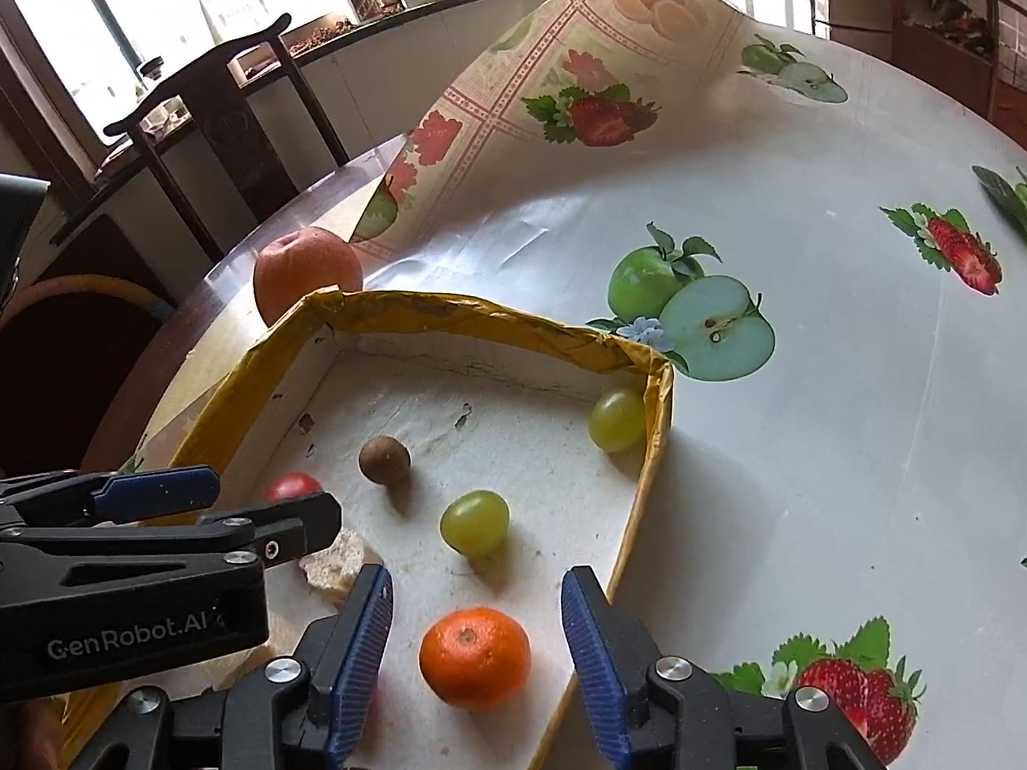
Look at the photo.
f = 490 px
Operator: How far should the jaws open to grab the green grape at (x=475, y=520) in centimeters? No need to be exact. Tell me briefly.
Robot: A gripper closing on the green grape at (x=475, y=520) needs an opening of about 3 cm.
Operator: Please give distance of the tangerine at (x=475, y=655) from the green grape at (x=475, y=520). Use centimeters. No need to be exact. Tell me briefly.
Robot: The Euclidean distance from the tangerine at (x=475, y=655) to the green grape at (x=475, y=520) measures 5 cm.
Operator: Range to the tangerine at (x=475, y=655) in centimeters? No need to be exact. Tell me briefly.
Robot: In camera coordinates, the tangerine at (x=475, y=655) has a depth of 14 cm.
